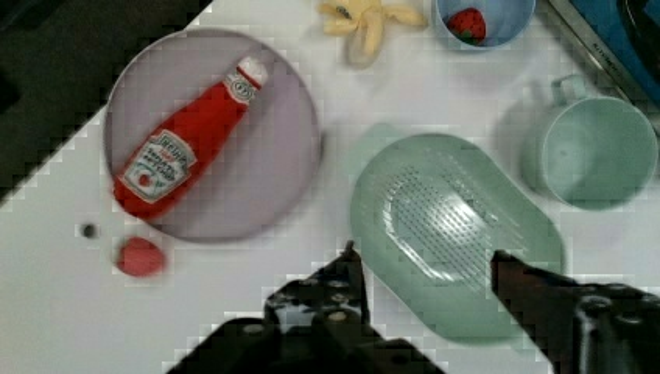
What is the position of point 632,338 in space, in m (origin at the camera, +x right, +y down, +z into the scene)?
(0.062, 0.033, 0.101)

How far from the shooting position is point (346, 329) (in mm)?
104

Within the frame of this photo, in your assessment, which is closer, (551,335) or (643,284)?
(551,335)

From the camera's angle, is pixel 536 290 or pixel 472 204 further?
pixel 472 204

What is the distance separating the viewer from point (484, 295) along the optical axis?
0.558 metres

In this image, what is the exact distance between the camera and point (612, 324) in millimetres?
112

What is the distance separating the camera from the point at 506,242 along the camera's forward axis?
0.568 meters

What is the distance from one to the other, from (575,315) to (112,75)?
1.403 meters

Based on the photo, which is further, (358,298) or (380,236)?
(380,236)

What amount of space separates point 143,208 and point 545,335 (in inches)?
18.21

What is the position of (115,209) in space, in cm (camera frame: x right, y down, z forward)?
(-26.3, 3.3, 57.3)

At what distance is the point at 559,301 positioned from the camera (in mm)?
132

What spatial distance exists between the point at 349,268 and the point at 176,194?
1.404 feet

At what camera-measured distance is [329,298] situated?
4.81 inches

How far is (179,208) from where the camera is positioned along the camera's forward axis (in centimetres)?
57.2

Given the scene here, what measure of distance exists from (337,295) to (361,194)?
0.441m

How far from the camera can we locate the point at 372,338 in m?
0.101

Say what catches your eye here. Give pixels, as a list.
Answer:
- strainer (455, 234)
